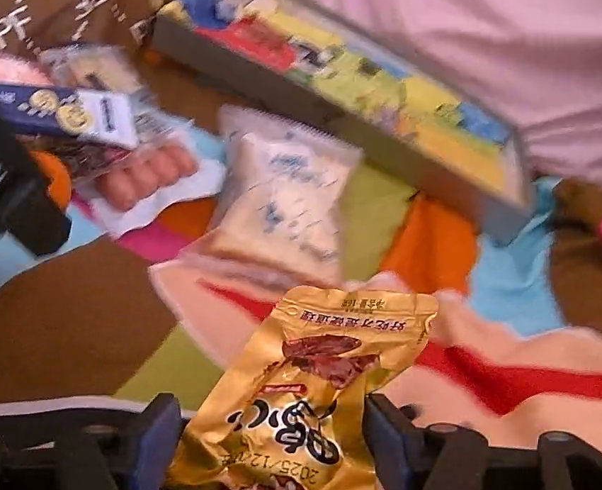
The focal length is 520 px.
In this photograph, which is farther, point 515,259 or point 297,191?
point 515,259

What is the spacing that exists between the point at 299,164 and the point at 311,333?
0.630ft

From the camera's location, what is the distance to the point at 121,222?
284 millimetres

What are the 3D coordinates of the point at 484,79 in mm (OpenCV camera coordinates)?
(220, -199, 580)

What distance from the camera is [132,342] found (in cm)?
20.8

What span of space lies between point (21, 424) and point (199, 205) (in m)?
0.189

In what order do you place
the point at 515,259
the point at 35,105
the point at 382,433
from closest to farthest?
the point at 382,433 < the point at 35,105 < the point at 515,259

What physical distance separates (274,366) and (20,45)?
302 millimetres

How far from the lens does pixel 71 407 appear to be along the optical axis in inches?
6.76

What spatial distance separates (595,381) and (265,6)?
515 mm

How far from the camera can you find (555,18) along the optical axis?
21.21 inches

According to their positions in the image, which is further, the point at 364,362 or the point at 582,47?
the point at 582,47

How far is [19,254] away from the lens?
0.704ft

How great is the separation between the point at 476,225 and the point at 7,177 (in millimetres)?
368

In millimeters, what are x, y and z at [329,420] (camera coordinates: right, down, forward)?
(8, 46, 133)

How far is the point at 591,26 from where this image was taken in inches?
20.89

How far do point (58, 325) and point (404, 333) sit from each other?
0.437ft

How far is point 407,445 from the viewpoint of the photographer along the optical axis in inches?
3.82

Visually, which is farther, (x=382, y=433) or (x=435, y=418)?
(x=435, y=418)

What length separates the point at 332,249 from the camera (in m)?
0.313

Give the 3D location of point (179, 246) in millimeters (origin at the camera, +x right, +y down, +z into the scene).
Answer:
(-69, 0, 295)

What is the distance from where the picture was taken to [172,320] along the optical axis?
229mm

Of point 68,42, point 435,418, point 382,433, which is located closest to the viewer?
point 382,433
